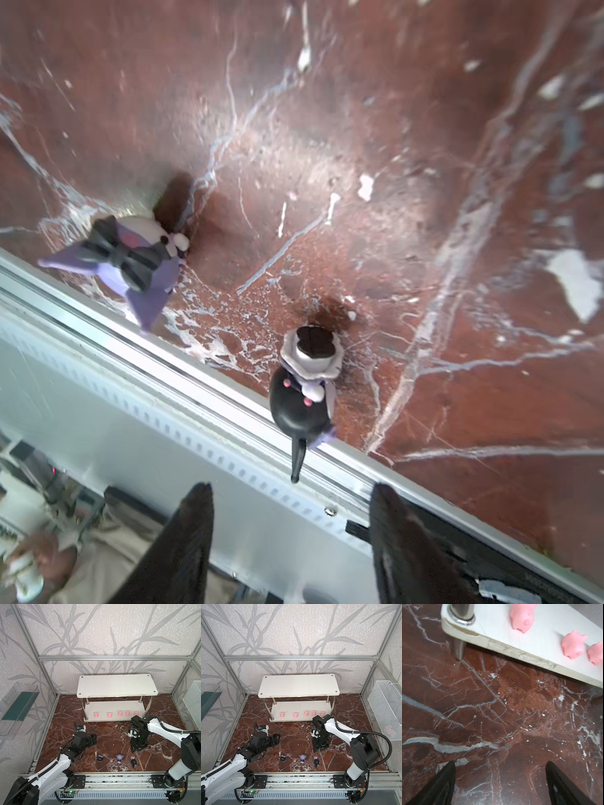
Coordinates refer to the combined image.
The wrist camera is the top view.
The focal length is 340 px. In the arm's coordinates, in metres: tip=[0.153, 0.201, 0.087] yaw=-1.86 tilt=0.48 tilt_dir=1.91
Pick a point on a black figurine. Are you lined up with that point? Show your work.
Black figurine: at (302, 403)
Spot straight below the gripper: (354, 305)
Offset right in the picture ~ -0.010 m
Offset up in the picture ~ -0.032 m
Picture right, in the arm's axes = (cos(yaw), sin(yaw)) = (cos(-1.86), sin(-1.86)) = (-0.285, -0.958)
Picture up, in the arm's axes = (-sin(yaw), cos(yaw)) = (0.958, -0.285)
Move = offset right * picture right + offset up * picture up = -0.010 * (-0.285, -0.958) + (-0.032) * (0.958, -0.285) = (-0.028, 0.019) m
New position = tip + move = (0.153, 0.201) + (-0.028, 0.019) = (0.125, 0.220) m
Distance to move = sqrt((-0.028)**2 + 0.019**2) = 0.034 m
Lined up (within 0.02 m)? 0.034 >= 0.02, so no
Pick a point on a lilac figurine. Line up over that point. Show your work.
Lilac figurine: at (129, 262)
Spot straight below the gripper: (354, 305)
Offset right in the picture ~ -0.081 m
Offset up in the picture ~ 0.024 m
Picture right, in the arm's axes = (cos(yaw), sin(yaw)) = (cos(-1.86), sin(-1.86)) = (-0.285, -0.958)
Picture up, in the arm's axes = (-sin(yaw), cos(yaw)) = (0.958, -0.285)
Move = offset right * picture right + offset up * picture up = -0.081 * (-0.285, -0.958) + 0.024 * (0.958, -0.285) = (0.046, 0.071) m
New position = tip + move = (0.153, 0.201) + (0.046, 0.071) = (0.199, 0.272) m
Distance to move = sqrt(0.046**2 + 0.071**2) = 0.085 m
Lined up already (within 0.02 m)? 0.085 >= 0.02, so no
